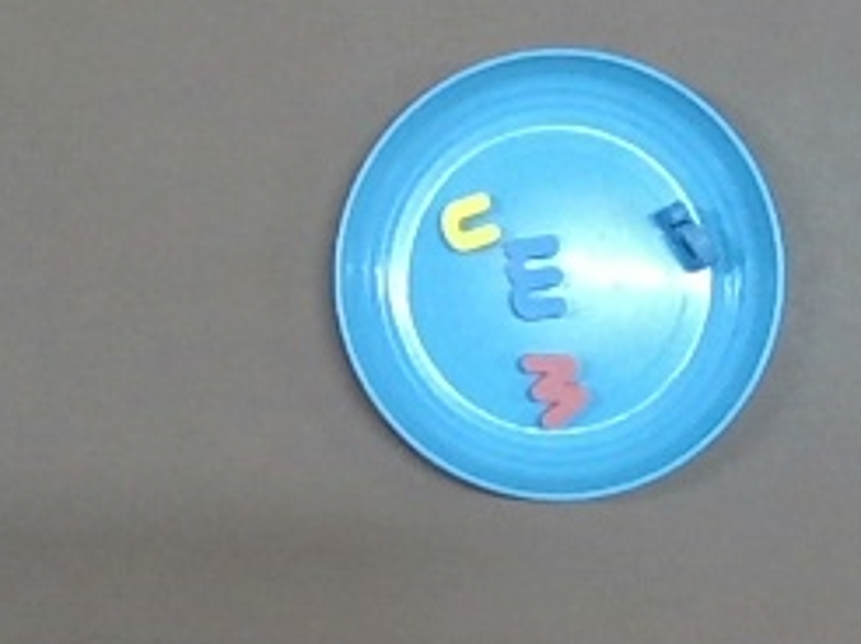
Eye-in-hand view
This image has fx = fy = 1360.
Q: is a 30 cm opening between the fingers too small for the blue plate at [642, 362]? Write 1 for yes and 0 for no.
A: 0
Q: Determine whether the blue plate at [642, 362] must move left or right to become horizontally centred in the image.
A: left
